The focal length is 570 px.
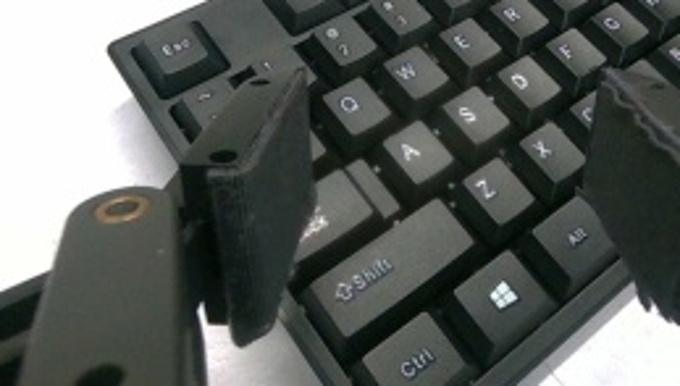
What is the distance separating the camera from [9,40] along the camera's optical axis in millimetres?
177

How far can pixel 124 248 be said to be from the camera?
73mm

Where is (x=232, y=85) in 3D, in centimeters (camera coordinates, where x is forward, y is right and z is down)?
(15.2, -2.8, -2.8)

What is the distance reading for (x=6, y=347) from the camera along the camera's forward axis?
2.86 inches

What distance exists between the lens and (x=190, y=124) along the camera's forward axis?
14.4cm

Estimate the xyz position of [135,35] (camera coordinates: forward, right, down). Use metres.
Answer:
(0.157, -0.054, -0.042)

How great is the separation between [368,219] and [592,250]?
52 millimetres

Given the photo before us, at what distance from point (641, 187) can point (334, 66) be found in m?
0.086

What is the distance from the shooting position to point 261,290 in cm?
8.6

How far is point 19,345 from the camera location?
0.072 m

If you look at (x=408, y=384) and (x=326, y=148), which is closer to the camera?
(x=408, y=384)

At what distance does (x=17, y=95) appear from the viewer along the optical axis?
16.9cm

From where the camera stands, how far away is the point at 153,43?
5.95 inches

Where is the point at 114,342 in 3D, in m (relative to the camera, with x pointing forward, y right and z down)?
(0.060, -0.022, 0.015)

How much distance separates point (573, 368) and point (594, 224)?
0.034 metres

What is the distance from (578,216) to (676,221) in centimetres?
5.3

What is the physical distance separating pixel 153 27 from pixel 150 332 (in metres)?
0.118

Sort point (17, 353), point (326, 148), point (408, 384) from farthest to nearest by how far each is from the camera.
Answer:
point (326, 148)
point (408, 384)
point (17, 353)

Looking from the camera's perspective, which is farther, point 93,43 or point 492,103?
point 93,43

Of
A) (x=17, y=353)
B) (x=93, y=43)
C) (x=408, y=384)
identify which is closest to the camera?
(x=17, y=353)

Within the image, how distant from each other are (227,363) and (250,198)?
0.068 metres

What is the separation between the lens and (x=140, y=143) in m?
0.163

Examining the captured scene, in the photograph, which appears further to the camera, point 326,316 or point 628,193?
point 326,316
